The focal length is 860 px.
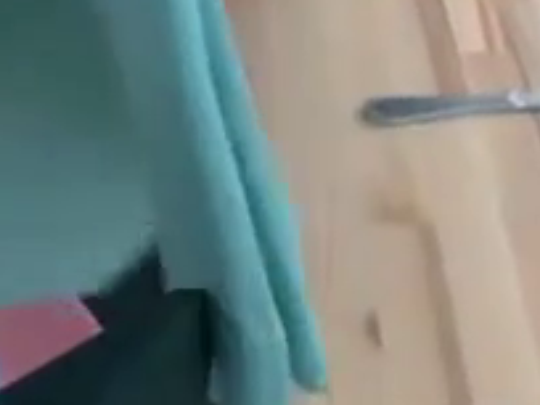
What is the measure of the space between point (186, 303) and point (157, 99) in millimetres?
25

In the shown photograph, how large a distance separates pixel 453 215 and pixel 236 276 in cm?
42.2

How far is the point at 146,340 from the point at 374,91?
489 mm

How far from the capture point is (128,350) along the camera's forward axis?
88 mm

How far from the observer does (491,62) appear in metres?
0.60

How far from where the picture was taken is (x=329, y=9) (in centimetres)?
60.4

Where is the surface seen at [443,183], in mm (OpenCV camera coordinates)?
(108, -12, 527)

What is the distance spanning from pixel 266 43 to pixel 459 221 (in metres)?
0.17

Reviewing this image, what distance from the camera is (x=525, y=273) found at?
0.49 metres

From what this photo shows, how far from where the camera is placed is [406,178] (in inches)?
20.65

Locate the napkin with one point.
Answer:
(1,88)

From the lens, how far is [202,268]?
0.11m

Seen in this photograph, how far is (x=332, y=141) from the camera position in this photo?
0.53 m

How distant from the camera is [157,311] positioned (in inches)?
3.91

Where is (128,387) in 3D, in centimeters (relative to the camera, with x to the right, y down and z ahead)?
(-1.2, 1.7, 8.1)
